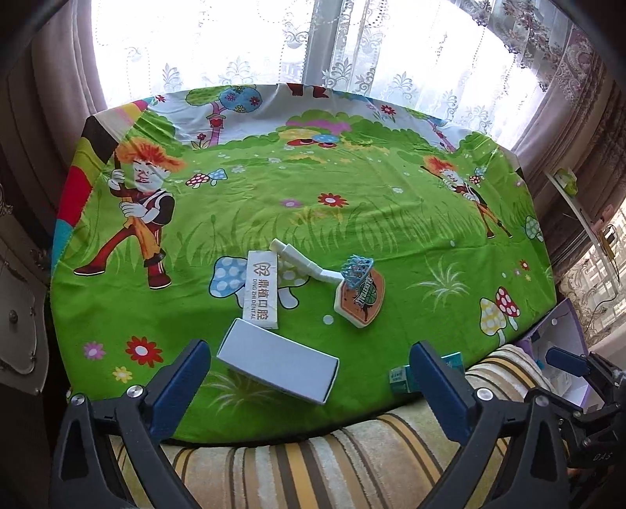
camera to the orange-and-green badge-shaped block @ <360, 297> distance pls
approximately 0.228 m
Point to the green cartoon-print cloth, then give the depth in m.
<352, 195>, 0.336 m
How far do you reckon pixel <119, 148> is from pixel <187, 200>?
approximately 0.144 m
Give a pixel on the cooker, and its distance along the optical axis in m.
This image doesn't seem to have a cooker in it.
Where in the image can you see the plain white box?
<277, 368>
